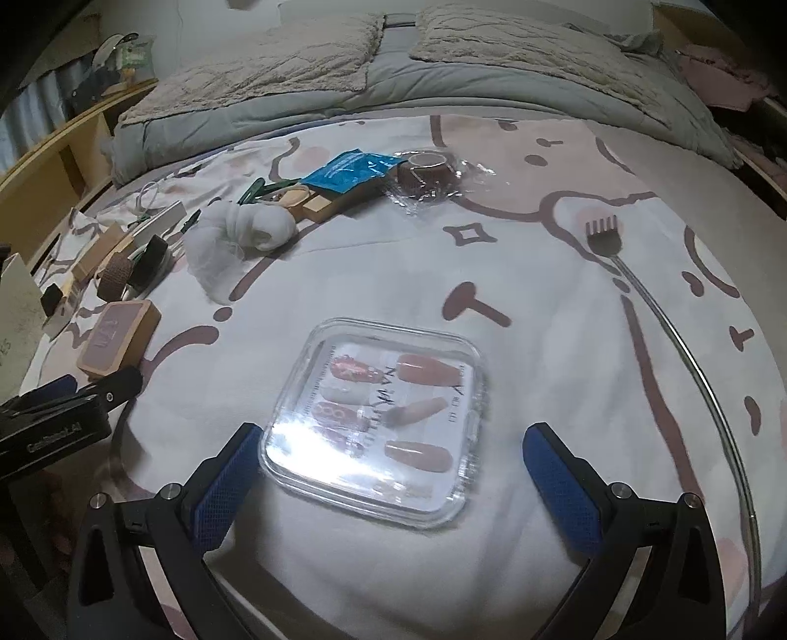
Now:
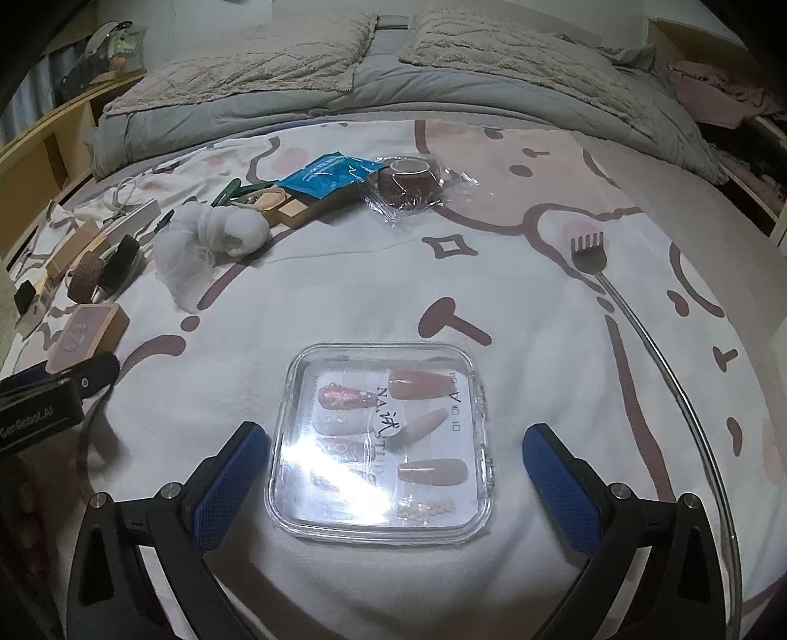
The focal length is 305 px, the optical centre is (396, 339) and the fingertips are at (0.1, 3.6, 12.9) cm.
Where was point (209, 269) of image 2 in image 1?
[239, 263]
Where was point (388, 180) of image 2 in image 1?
[407, 174]
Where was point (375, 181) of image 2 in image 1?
[394, 176]
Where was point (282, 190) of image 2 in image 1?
[306, 187]
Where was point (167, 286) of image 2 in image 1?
[199, 280]
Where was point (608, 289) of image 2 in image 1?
[623, 271]
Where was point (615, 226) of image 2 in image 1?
[630, 211]
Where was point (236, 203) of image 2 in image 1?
[262, 201]
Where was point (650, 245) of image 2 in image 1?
[664, 228]
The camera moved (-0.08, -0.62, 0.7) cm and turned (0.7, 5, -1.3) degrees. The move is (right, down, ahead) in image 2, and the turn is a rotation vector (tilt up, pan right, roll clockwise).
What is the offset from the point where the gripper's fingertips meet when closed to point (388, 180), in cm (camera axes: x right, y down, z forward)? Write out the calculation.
Match in image 1: (407, 174)
Lens distortion: too large to triangulate
Depth: about 18.8 cm
Right of the camera: about -0.5 cm
Down from the camera: about -10.8 cm
Offset = (right, down, depth) - fingertips = (-0.5, -10.8, 18.8) - (0.1, 3.6, 12.9) = (-0.6, -14.4, 5.9) cm
Between the fingers? no
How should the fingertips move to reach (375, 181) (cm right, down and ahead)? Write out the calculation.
Match in image 1: (394, 176)
Lens distortion: too large to triangulate
Depth: about 19.1 cm
Right of the camera: about -1.5 cm
Down from the camera: about -10.9 cm
Offset = (right, down, depth) - fingertips = (-1.5, -10.9, 19.1) - (0.1, 3.6, 12.9) = (-1.6, -14.5, 6.2) cm
Between the fingers? no
